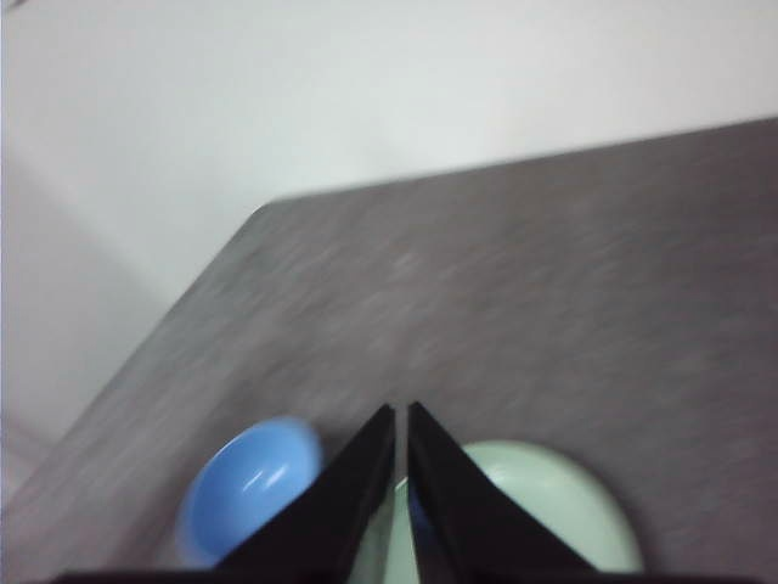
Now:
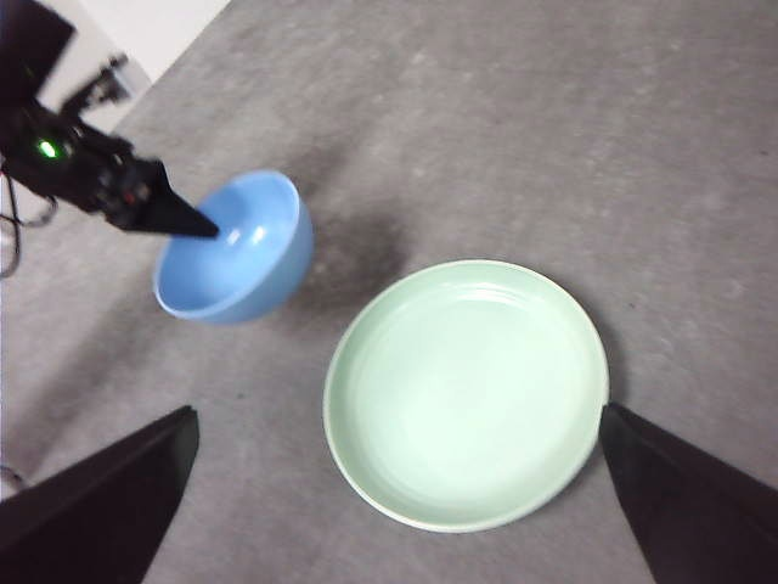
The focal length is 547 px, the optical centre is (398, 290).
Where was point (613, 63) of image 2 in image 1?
[572, 250]
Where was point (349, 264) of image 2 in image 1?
hidden
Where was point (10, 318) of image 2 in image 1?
[21, 556]
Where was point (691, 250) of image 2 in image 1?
[680, 413]
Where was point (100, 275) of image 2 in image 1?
[112, 501]
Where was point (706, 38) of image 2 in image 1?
[648, 220]
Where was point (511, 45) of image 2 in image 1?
[481, 243]
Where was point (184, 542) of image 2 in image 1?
out of view
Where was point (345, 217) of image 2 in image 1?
[351, 413]
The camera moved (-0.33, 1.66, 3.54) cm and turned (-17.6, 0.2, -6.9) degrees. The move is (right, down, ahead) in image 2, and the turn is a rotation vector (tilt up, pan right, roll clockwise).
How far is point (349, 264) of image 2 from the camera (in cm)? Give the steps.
In image 1: hidden, so can't triangulate
Depth by eye ≈ 50.5 cm
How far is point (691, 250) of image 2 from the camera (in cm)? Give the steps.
In image 1: (680, 413)
Lens distortion: small
With the camera's turn undone = (680, 413) rotated by (17.6, -0.2, 6.9) degrees = (663, 275)
Parallax in x = 663 − 691 = -28 px
Pixels from centre = 663 − 398 = 265 px
Depth = (focal length × move right − pixels from centre × move ahead) ÷ parallax = (547 × (-0.33) − 265 × 3.54) ÷ (-28) = (-180.51 − 938.1) ÷ (-28) = -1118.61 ÷ (-28) = 40.0 cm
